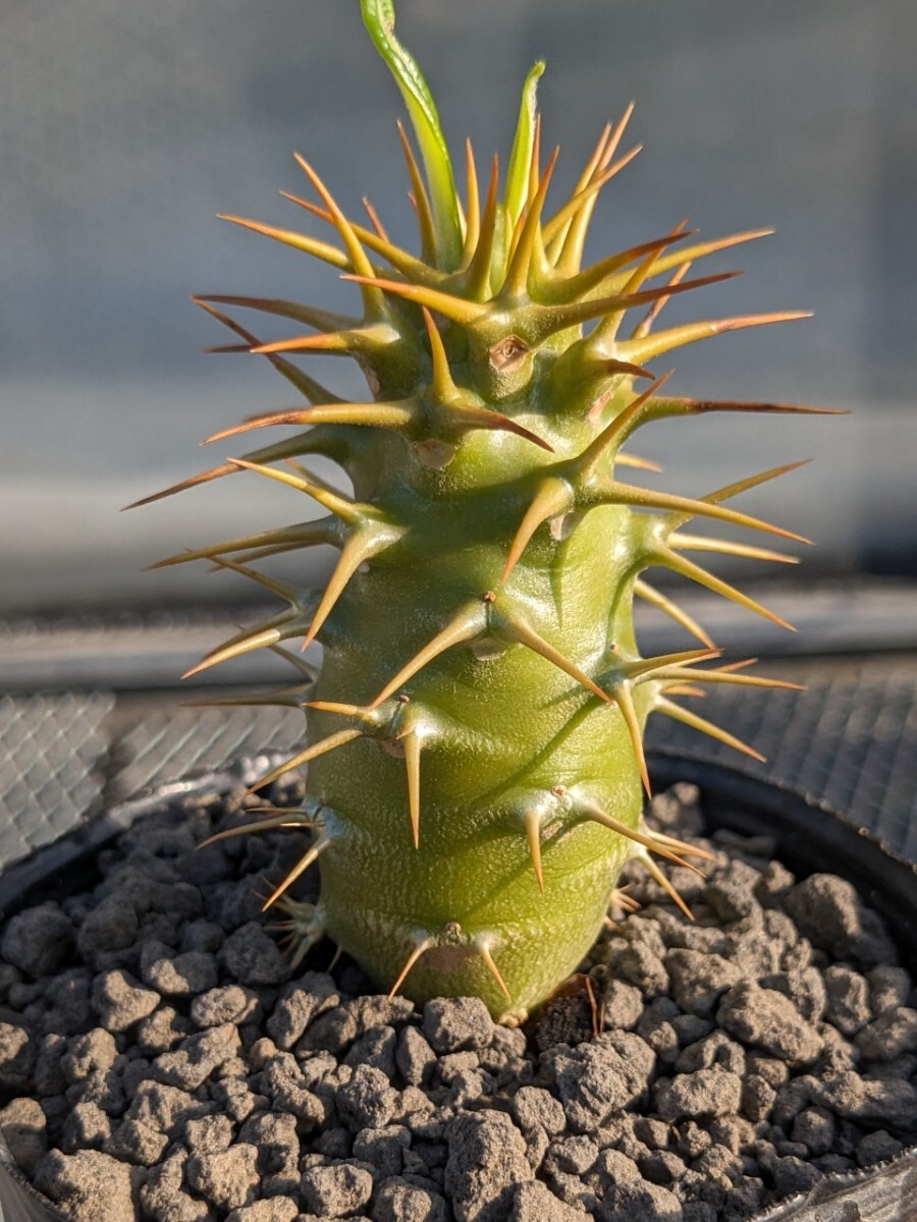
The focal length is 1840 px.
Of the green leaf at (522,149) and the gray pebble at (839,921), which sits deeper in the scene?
It's the gray pebble.
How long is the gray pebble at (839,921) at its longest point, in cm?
Best guess, 1.2 centimeters.
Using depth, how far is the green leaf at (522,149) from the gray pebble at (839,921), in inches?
Around 3.3 inches, point to point.
